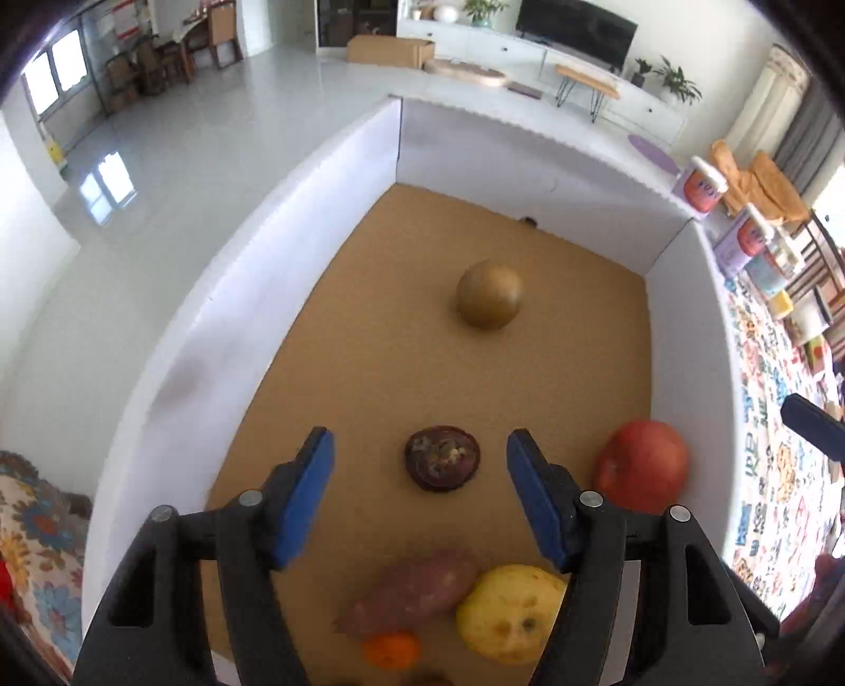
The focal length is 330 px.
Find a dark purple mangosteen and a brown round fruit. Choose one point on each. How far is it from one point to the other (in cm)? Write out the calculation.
Dark purple mangosteen: pixel (442, 458), depth ≈ 15.2 cm
Brown round fruit: pixel (490, 296), depth ≈ 19.5 cm
Offset across the image ≈ 9.1 cm
Depth offset = 19.5 - 15.2 = 4.3 cm
Straight-line distance = sqrt(offset across the image^2 + depth offset^2) = sqrt(9.1^2 + 4.3^2) = 10.1 cm
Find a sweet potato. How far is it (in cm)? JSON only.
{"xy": [412, 591], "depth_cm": 11.6}
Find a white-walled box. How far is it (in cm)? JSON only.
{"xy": [254, 296], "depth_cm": 15.6}
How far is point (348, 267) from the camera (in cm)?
24.0
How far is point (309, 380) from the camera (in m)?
0.200
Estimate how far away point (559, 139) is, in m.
0.215
